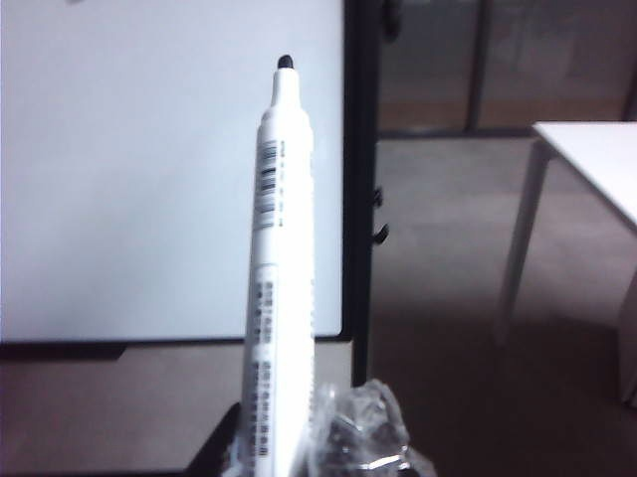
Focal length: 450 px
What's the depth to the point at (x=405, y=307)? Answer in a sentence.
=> Its depth is about 1.74 m.
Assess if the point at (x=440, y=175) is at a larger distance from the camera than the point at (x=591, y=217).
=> yes
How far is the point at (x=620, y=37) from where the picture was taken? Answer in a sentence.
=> It's roughly 2.85 m from the lens.
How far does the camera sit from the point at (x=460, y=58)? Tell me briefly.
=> 2.98 m or so.
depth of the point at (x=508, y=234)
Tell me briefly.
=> 2.15 m, roughly.
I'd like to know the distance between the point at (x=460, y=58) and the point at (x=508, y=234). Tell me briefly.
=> Approximately 1.42 m.
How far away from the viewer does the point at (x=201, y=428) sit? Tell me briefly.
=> Roughly 1.32 m from the viewpoint.
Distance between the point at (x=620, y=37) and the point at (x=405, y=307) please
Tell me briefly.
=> Around 2.45 m.
